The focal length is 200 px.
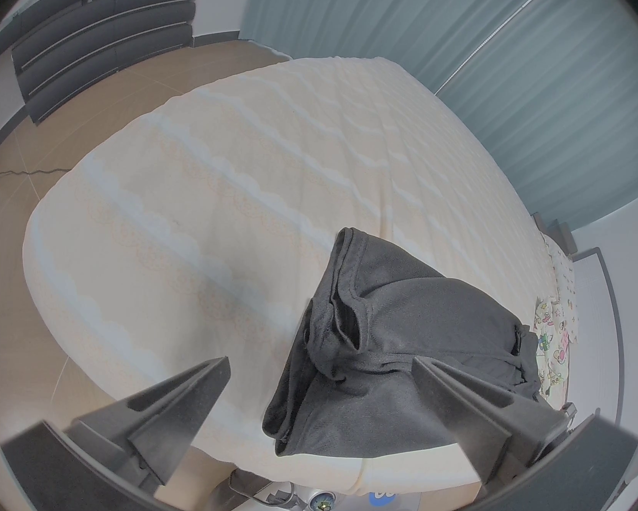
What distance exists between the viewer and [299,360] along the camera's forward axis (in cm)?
12.6

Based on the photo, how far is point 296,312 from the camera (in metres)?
0.140

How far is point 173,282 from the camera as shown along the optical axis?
113 mm

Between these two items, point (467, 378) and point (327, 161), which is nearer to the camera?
point (467, 378)

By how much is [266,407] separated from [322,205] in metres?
0.171

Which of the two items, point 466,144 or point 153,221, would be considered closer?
point 153,221

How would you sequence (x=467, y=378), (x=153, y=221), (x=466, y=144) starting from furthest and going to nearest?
(x=466, y=144) > (x=153, y=221) > (x=467, y=378)

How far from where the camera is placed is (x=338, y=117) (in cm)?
26.4

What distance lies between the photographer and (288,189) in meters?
0.178

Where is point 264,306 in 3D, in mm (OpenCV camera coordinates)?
(-38, 35, 133)

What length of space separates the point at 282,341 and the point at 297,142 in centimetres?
20.2

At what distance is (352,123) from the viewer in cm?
27.4

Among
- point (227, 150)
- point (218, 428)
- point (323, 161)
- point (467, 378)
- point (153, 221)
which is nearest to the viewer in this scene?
point (467, 378)

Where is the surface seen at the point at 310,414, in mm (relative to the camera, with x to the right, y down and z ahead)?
(-6, 111, 116)

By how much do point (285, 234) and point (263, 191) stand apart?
0.044m

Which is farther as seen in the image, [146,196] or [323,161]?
[323,161]

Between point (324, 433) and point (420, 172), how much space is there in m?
0.372

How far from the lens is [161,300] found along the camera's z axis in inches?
4.20

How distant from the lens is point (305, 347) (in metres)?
0.131

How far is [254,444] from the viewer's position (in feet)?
0.324

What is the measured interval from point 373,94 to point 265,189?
1.352 ft

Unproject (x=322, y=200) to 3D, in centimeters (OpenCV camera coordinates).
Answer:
(0.4, -5.3, 19.0)

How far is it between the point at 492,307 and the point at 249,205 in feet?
1.130
